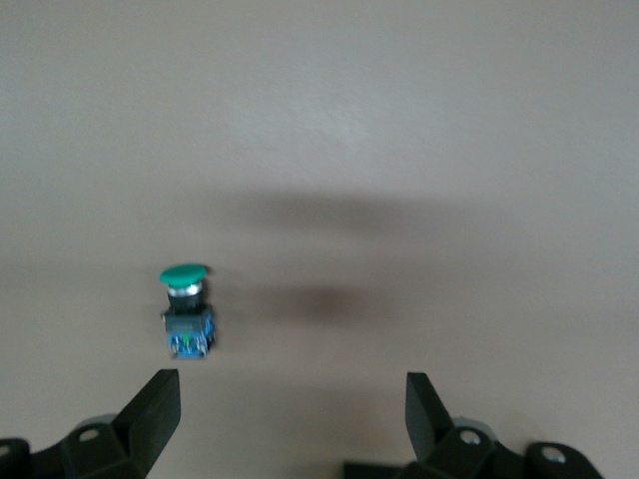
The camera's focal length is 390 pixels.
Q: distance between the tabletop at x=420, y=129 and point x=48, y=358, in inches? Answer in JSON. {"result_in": 16.0}
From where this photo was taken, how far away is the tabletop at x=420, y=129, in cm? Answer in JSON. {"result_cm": 31.9}
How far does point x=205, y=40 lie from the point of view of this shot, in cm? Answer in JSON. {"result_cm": 31.0}
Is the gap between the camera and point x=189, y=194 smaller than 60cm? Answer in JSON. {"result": true}
